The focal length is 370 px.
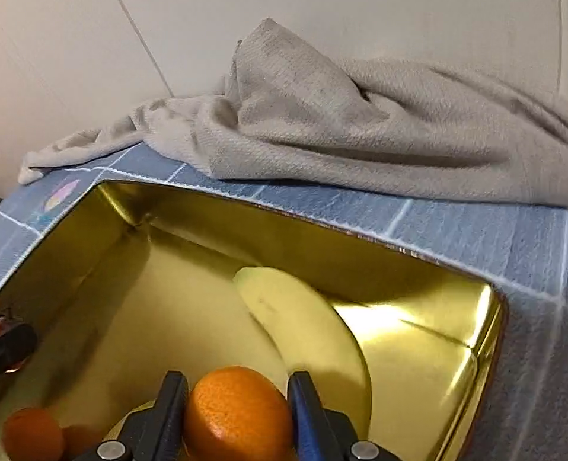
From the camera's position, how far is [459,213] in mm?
203

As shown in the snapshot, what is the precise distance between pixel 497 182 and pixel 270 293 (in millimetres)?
150

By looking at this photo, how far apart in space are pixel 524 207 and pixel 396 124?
0.311ft

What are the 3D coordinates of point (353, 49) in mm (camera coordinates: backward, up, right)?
(-262, 145, 58)

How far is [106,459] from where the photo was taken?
6.1cm

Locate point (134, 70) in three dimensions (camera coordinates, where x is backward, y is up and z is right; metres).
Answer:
(-0.397, 0.206, -0.177)

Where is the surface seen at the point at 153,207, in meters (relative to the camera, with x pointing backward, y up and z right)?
(-0.245, 0.018, -0.091)

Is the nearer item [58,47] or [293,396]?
[293,396]

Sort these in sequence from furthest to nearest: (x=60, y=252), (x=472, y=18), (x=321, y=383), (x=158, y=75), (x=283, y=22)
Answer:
(x=158, y=75) → (x=283, y=22) → (x=60, y=252) → (x=472, y=18) → (x=321, y=383)

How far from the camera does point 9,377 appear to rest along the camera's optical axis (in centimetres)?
20.7

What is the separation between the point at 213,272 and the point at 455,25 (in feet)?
0.78

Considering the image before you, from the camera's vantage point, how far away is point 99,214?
0.26m

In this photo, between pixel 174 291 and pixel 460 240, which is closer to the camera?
pixel 460 240

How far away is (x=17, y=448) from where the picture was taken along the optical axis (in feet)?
0.43

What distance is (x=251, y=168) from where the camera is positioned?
0.26 m

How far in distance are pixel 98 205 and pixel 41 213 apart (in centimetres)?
18.1

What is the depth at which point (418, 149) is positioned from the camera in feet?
0.66

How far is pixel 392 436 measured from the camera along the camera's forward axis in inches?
5.10

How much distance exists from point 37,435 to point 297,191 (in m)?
0.23

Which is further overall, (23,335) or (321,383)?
(23,335)

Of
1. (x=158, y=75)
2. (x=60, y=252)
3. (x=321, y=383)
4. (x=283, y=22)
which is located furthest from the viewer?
(x=158, y=75)

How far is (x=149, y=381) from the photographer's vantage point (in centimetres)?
17.9

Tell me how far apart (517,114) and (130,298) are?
0.919 feet
